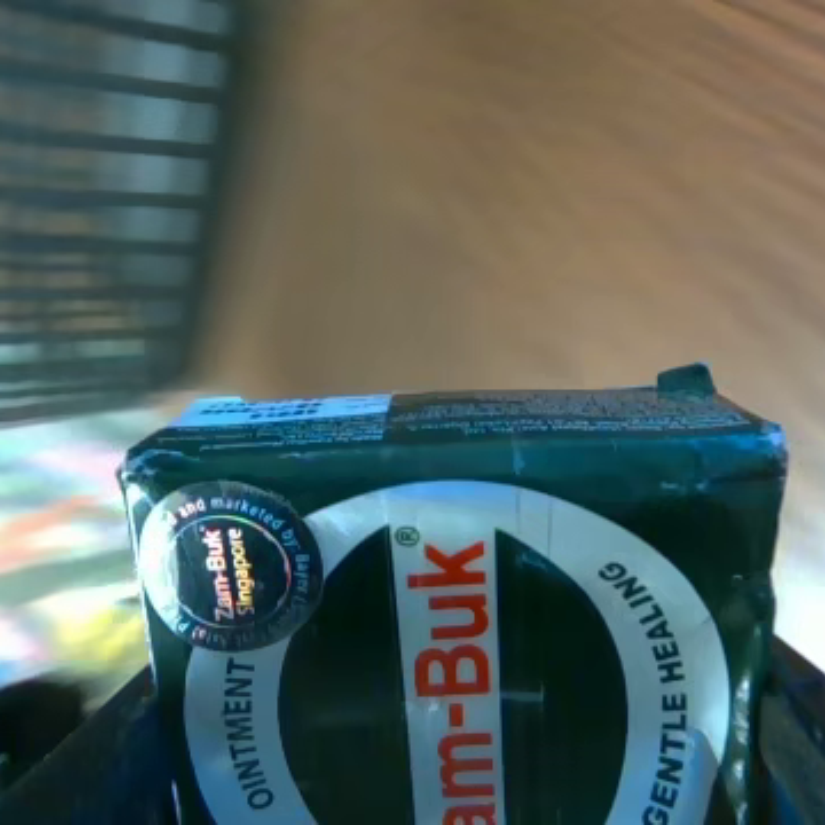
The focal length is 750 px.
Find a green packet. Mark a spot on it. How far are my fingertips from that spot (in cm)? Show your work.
Where the fingertips would meet: at (429, 682), depth ≈ 9.5 cm
Green packet: at (454, 569), depth ≈ 6.5 cm
Ahead = object depth − fingertip depth = 6.5 − 9.5 = -3.0 cm
Right of the fingertips ≈ 0.2 cm
Down from the fingertips ≈ -2.1 cm
Total distance = √(ahead² + right² + down²) = √((-3.0)² + 0.2² + (-2.1)²) = 3.7 cm
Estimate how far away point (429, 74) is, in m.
0.292
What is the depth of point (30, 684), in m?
0.511
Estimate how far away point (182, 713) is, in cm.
7.1
